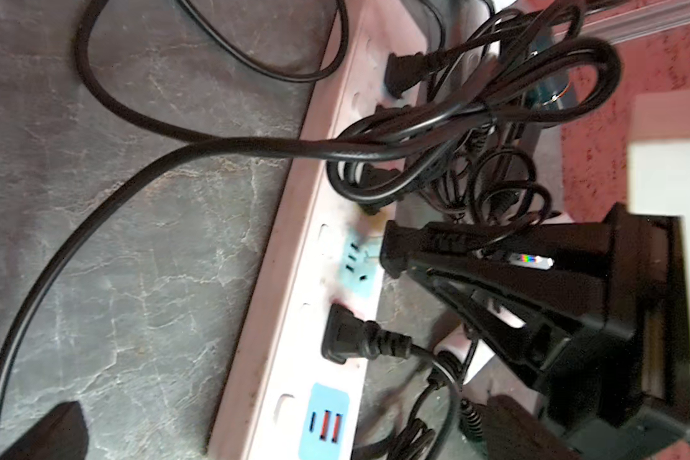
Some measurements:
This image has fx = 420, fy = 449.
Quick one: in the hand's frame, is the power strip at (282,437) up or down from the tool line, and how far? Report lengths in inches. down by 4.0 in
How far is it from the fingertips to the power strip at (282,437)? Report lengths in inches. 4.7 in
